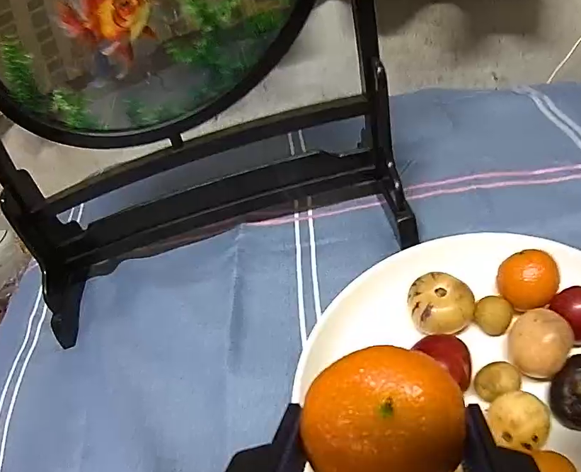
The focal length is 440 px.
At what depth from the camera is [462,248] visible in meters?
0.299

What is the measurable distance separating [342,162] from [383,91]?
78 mm

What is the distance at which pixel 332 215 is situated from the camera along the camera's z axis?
1.347 ft

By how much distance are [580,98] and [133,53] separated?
0.509m

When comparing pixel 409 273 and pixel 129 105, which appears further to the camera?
pixel 129 105

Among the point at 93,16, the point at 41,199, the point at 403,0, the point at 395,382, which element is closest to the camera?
the point at 395,382

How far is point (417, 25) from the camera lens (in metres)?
0.891

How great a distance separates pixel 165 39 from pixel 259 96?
0.750 metres

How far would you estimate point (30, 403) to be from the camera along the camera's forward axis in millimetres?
326

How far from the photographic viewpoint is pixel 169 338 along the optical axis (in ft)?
1.117

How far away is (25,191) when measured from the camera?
0.365 meters

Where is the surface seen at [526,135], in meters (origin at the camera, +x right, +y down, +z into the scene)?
(0.246, -0.117, 0.412)

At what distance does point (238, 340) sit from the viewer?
32.0 cm

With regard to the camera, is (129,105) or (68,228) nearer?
(129,105)

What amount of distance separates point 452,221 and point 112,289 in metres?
0.330

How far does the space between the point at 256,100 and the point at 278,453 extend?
40.29 inches

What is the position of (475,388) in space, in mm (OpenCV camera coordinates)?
(108, 89, 228)

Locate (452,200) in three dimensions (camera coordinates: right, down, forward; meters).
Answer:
(0.145, -0.035, 0.374)

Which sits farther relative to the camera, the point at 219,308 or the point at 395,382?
the point at 219,308

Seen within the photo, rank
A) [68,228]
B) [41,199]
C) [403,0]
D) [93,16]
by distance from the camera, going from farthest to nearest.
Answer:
[403,0] → [68,228] → [41,199] → [93,16]

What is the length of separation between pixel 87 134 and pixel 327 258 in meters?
0.235

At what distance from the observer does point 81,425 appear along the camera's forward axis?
0.299 m

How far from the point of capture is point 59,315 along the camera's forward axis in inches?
14.81
